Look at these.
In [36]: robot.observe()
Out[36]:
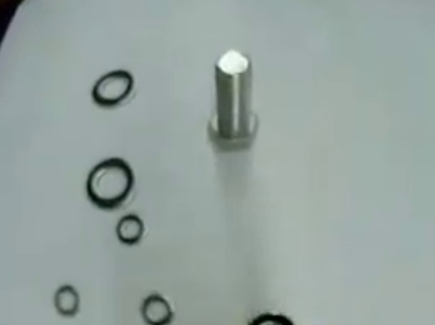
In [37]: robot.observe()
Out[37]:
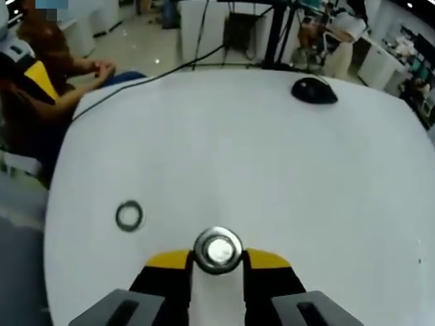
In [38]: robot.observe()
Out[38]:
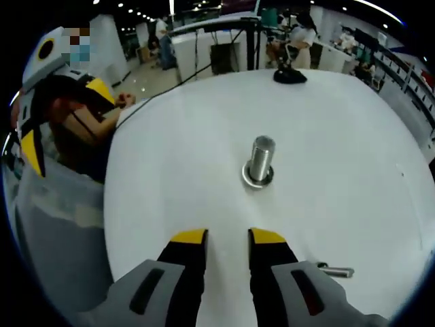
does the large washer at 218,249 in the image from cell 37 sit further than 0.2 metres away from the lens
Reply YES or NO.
NO
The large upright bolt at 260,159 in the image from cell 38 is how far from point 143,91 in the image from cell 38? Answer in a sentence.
As the crow flies, point 143,91 in the image from cell 38 to the large upright bolt at 260,159 in the image from cell 38 is 2.970 metres.
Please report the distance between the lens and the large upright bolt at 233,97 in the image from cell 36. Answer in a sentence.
The large upright bolt at 233,97 in the image from cell 36 is at a depth of 0.187 metres.
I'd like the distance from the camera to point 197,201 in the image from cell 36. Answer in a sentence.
The depth of point 197,201 in the image from cell 36 is 0.209 metres.
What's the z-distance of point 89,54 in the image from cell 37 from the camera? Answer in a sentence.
The z-distance from the camera to point 89,54 in the image from cell 37 is 2.297 metres.
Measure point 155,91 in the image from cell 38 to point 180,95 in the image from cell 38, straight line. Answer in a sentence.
The direct distance between point 155,91 in the image from cell 38 and point 180,95 in the image from cell 38 works out to 2.361 metres.
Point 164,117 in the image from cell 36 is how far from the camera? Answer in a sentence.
By my estimate, point 164,117 in the image from cell 36 is 0.239 metres from the camera.
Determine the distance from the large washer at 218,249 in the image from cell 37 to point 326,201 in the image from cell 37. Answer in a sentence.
The Euclidean distance from the large washer at 218,249 in the image from cell 37 to point 326,201 in the image from cell 37 measures 0.158 metres.
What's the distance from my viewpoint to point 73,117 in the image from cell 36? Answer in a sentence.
The camera is separated from point 73,117 in the image from cell 36 by 0.246 metres.
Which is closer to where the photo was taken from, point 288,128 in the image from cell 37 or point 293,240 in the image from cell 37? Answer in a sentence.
Of point 293,240 in the image from cell 37 and point 288,128 in the image from cell 37, the one nearer the lens is point 293,240 in the image from cell 37.
